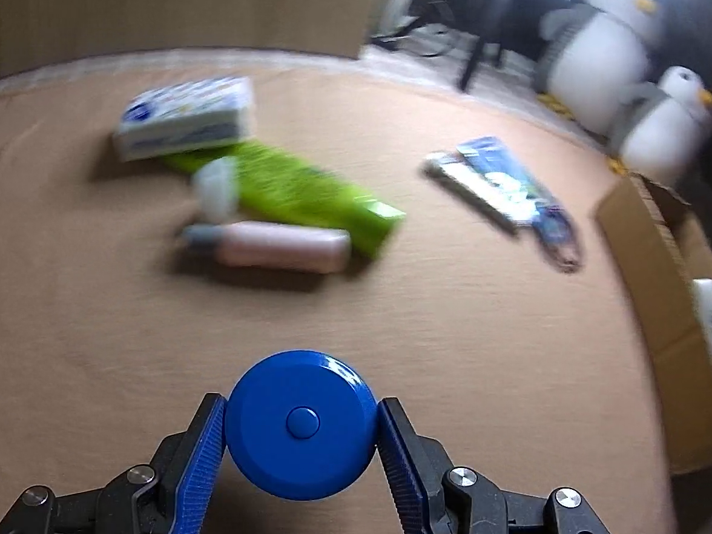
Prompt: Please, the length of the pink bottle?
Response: Roughly 7.8 centimetres

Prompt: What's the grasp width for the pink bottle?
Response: Roughly 2.0 centimetres

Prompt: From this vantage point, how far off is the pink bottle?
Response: Roughly 16.6 centimetres

